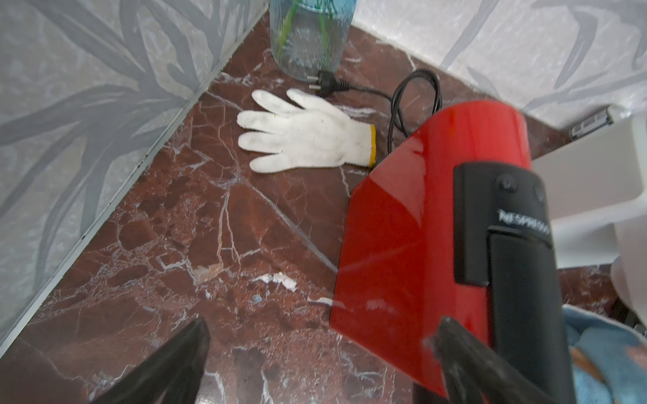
camera proximity the white work glove at <308, 132> vs the red machine at <420, 227> ... the red machine
camera proximity pixel <417, 377> vs pixel <291, 125> ... pixel <417, 377>
camera proximity pixel <146, 132> vs pixel <96, 164> ... pixel <96, 164>
camera proximity pixel <558, 136> vs pixel <585, 268> ... pixel <585, 268>
est. distance the white work glove at <308, 132> to the red machine at <420, 227> ... 0.235m
measured depth of pixel <521, 281> ... 0.115m
